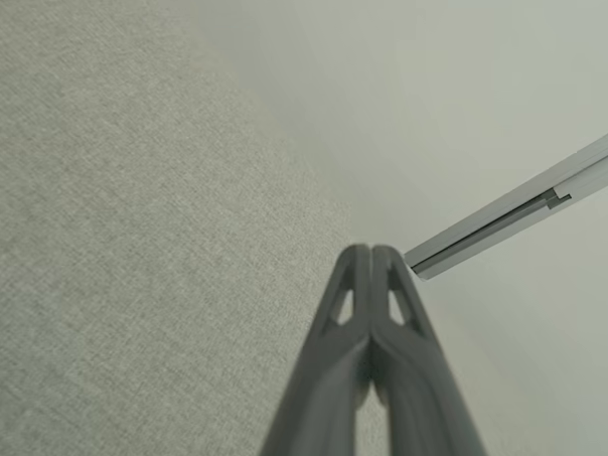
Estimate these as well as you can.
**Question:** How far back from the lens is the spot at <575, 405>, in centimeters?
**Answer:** 84.2 cm.

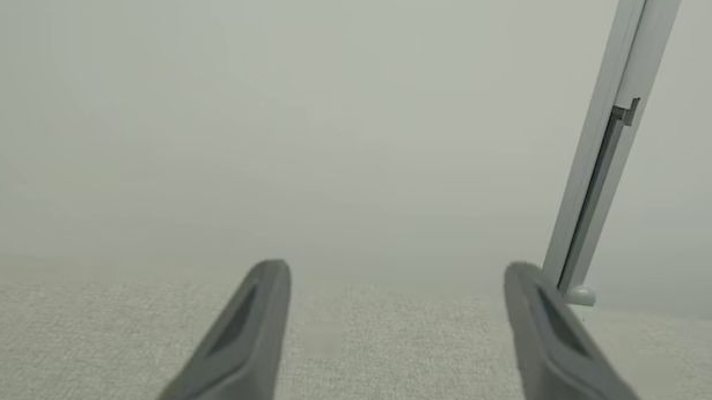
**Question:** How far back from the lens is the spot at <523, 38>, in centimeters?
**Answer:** 65.3 cm.

